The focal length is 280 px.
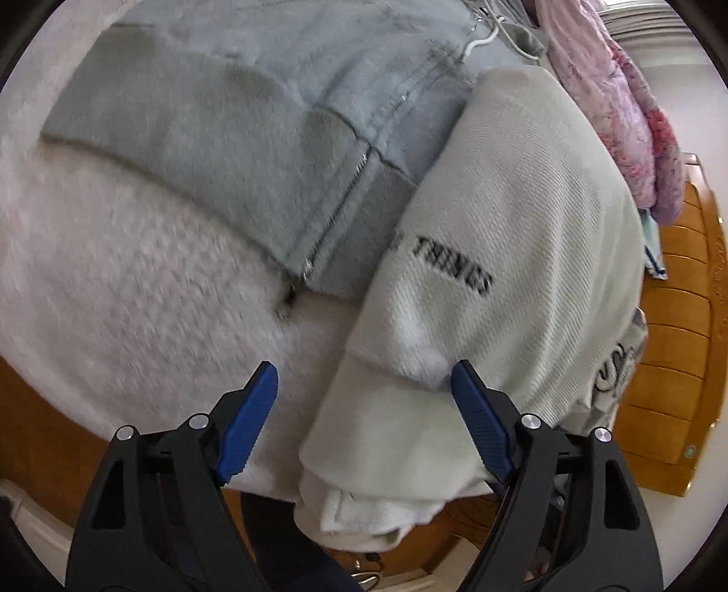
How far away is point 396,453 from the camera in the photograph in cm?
11.5

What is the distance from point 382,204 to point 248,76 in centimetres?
10.4

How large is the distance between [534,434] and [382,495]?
0.294 feet

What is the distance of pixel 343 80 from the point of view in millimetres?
124

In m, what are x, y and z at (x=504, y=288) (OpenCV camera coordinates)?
(0.059, -0.003, 0.109)

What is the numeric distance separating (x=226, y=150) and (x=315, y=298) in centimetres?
8.6

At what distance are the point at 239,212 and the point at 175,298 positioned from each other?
4.9 centimetres

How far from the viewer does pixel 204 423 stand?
65 mm

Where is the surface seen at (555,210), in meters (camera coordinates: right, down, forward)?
(0.090, -0.040, 0.106)

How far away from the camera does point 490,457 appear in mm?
68

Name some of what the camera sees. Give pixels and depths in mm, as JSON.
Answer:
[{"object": "fluffy white blanket", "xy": [137, 273], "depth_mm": 95}]

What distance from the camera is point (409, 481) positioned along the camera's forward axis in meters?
0.117

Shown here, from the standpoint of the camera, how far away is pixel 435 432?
0.392 feet

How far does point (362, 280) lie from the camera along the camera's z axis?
0.143 meters

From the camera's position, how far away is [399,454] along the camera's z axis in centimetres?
11.5
